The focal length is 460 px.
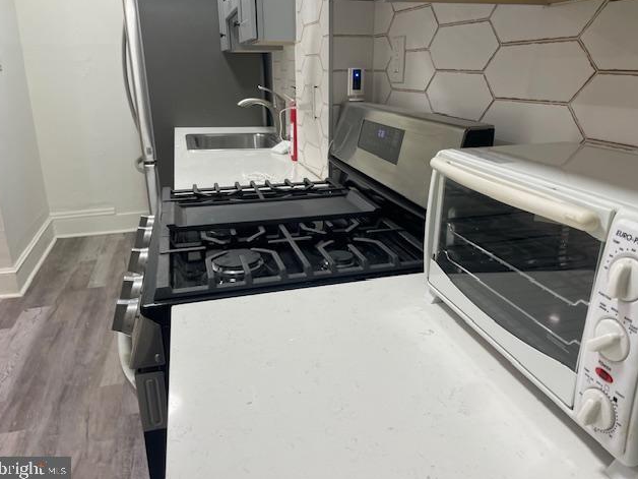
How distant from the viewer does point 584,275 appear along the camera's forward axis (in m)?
0.48

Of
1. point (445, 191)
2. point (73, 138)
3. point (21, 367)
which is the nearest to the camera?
point (445, 191)

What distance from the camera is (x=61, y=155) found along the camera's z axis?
3240 millimetres

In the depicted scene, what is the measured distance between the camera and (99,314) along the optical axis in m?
2.28

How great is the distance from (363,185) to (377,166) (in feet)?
0.31

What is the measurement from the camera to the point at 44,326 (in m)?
2.16

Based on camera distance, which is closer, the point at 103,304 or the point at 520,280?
the point at 520,280

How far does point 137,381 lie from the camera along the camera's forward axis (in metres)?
0.80

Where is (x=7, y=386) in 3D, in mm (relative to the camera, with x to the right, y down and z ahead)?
(-1176, 556, 1749)

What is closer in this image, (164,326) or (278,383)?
(278,383)

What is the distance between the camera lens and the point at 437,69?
3.75 ft

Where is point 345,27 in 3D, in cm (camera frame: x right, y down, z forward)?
(8, -64, 142)

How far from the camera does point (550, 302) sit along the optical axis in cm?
54

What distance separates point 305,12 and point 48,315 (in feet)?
6.04

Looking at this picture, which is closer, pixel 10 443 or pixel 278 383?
pixel 278 383

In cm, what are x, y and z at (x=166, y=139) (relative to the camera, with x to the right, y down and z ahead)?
(-93, -61, 283)

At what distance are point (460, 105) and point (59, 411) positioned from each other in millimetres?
1639

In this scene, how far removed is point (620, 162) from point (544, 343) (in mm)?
253

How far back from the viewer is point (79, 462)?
142 cm

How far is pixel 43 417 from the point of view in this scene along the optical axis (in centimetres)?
160

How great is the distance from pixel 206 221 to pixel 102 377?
44.4 inches

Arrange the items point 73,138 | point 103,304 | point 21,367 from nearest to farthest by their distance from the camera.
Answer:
point 21,367, point 103,304, point 73,138

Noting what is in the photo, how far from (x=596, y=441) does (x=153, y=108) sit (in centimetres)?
280
